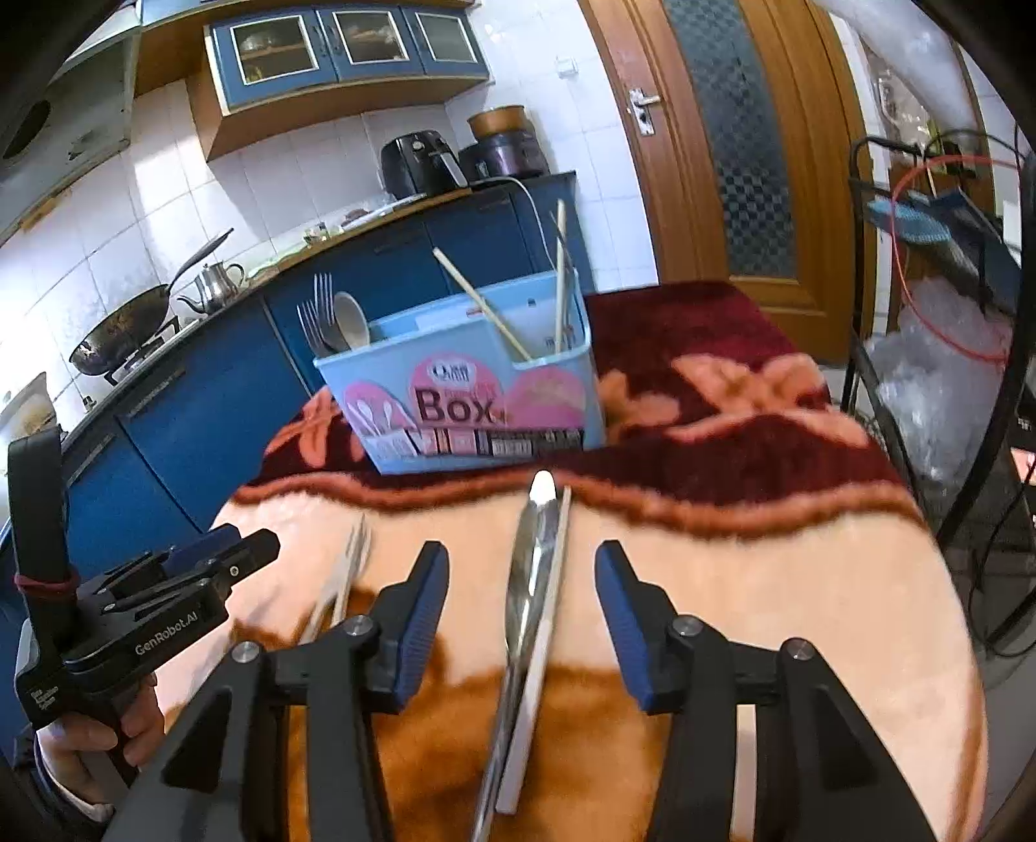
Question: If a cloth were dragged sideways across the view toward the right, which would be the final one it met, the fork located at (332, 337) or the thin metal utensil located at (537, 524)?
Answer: the thin metal utensil

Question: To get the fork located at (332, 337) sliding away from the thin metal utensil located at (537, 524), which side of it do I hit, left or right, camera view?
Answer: right

